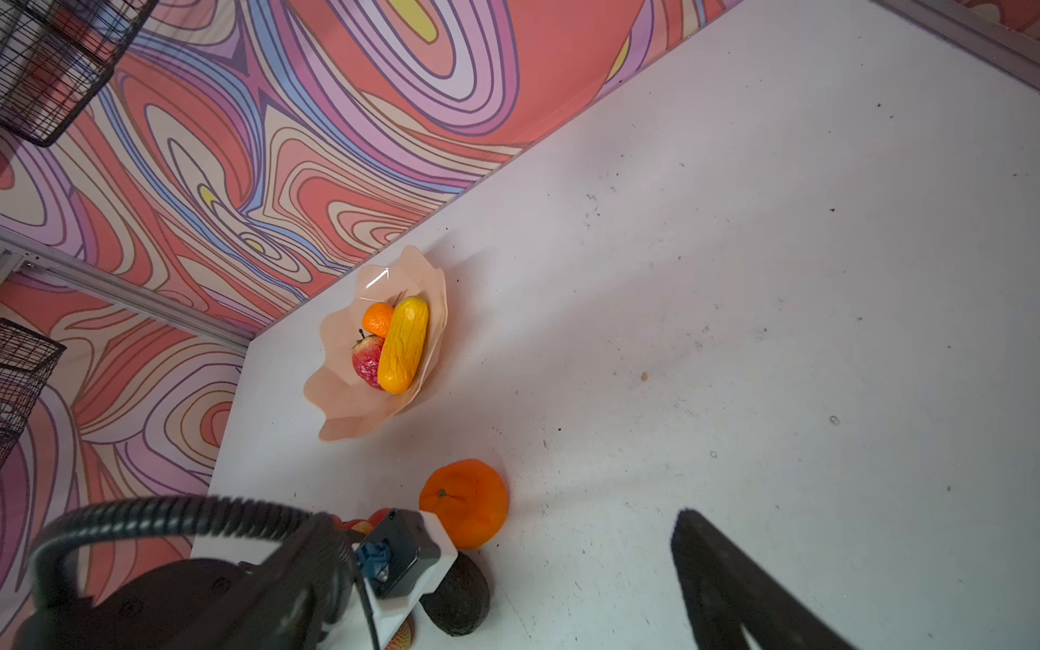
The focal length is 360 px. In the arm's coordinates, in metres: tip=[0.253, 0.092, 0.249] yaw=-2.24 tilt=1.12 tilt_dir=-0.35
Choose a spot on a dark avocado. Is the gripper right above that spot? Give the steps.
Dark avocado: at (458, 596)
Where the gripper would land: (677, 551)
Gap right in the picture ≈ -0.167 m
Gap up in the picture ≈ -0.026 m
Picture right, in the arm's axes = (cos(yaw), sin(yaw)) = (cos(-2.24), sin(-2.24)) = (-0.620, -0.784)
Picture up, in the arm's axes = (-sin(yaw), cos(yaw)) = (0.784, -0.620)
Move = gap right × picture right + gap up × picture up = -0.167 × (-0.620, -0.784) + (-0.026) × (0.784, -0.620) = (0.083, 0.147) m
New position = tip + move = (0.253, 0.092) + (0.083, 0.147) = (0.336, 0.239) m
Length of the move = √(0.083² + 0.147²) = 0.169 m
Lined up (within 0.02 m)? 0.169 ≥ 0.02, so no
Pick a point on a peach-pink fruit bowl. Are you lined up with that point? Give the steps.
Peach-pink fruit bowl: at (350, 413)
Where the gripper would land: (677, 551)
Gap right in the picture ≈ -0.365 m
Gap up in the picture ≈ 0.156 m
Picture right, in the arm's axes = (cos(yaw), sin(yaw)) = (cos(-2.24), sin(-2.24)) = (-0.620, -0.784)
Picture up, in the arm's axes = (-sin(yaw), cos(yaw)) = (0.784, -0.620)
Move = gap right × picture right + gap up × picture up = -0.365 × (-0.620, -0.784) + 0.156 × (0.784, -0.620) = (0.349, 0.189) m
New position = tip + move = (0.253, 0.092) + (0.349, 0.189) = (0.602, 0.281) m
Length of the move = √(0.349² + 0.189²) = 0.397 m
Lined up (within 0.02 m)? 0.397 ≥ 0.02, so no
